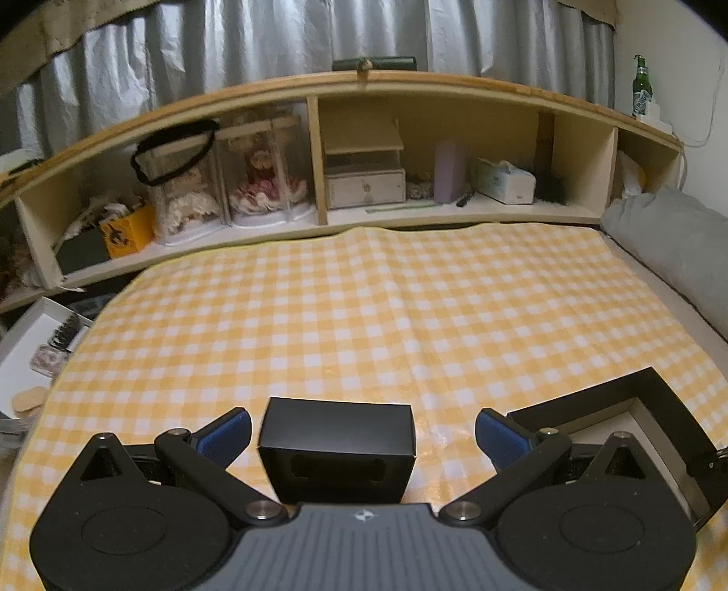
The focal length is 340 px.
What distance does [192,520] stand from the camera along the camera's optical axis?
0.052 metres

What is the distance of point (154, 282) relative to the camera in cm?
51.9

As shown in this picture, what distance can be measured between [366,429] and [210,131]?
65.7 centimetres

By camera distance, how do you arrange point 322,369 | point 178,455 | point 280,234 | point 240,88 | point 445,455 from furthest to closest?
1. point 280,234
2. point 240,88
3. point 322,369
4. point 445,455
5. point 178,455

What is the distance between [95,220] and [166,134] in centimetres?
26.7

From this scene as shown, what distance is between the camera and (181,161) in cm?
54.7

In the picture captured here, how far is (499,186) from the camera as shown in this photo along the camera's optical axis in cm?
69.7

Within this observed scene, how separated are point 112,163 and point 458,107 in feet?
2.995

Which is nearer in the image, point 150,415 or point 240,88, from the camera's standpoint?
point 150,415

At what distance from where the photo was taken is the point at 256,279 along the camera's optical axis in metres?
0.510

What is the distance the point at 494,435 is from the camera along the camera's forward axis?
11.6cm

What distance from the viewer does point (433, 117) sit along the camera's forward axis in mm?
709

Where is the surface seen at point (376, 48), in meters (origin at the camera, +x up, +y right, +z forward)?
(0.714, 0.034, 0.637)

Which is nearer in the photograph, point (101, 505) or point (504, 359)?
point (101, 505)

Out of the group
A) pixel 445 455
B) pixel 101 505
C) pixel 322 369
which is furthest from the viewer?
pixel 322 369

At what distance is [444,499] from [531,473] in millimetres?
219

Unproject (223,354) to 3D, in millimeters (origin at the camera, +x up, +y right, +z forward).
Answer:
(-29, -171, 389)

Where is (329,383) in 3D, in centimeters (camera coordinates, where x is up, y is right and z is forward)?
(-5.7, -3.6, 36.1)

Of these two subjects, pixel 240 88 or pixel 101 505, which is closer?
pixel 101 505

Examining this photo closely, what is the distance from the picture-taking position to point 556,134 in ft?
2.450

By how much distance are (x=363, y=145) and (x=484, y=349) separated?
0.478 m

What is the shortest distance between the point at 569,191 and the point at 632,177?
9.54 inches

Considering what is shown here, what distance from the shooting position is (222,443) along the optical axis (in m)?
0.111
